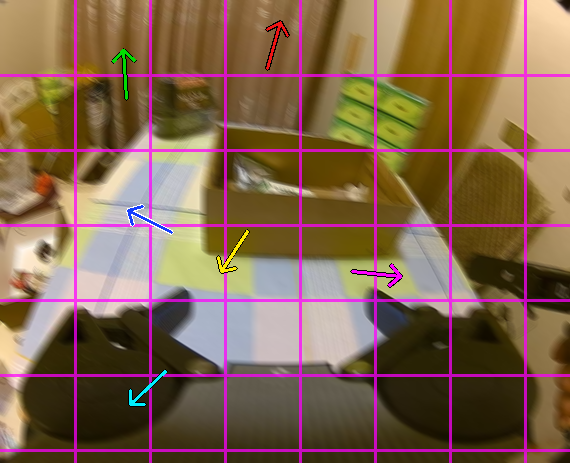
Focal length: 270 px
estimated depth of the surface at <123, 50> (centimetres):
113.4
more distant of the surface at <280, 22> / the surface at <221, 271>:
surface at <280, 22>
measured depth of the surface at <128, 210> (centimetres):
43.1
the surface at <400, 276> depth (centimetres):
43.6
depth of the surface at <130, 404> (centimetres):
3.9
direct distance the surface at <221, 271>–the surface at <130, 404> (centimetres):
34.7
